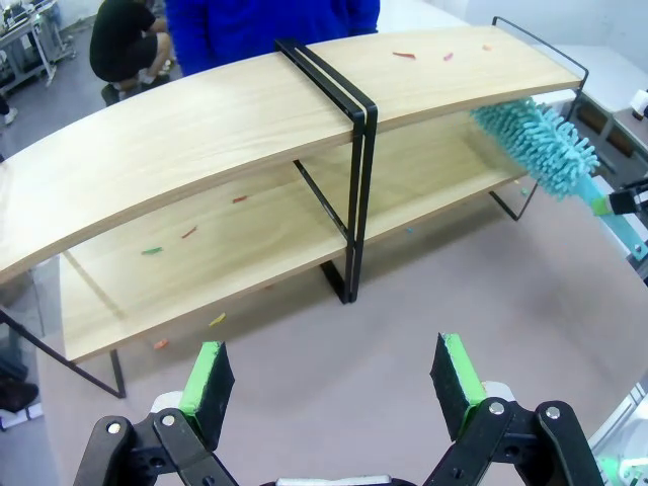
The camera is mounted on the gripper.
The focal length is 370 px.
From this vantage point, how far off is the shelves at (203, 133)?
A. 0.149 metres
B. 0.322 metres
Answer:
B
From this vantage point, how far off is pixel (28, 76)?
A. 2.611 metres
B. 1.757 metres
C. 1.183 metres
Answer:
A
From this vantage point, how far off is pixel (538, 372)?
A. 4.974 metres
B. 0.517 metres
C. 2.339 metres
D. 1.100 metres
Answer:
B
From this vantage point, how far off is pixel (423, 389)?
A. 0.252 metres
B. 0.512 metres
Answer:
B
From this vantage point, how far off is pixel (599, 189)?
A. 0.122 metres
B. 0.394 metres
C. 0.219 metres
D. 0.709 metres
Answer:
B
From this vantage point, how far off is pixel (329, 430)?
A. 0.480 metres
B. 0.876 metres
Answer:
A
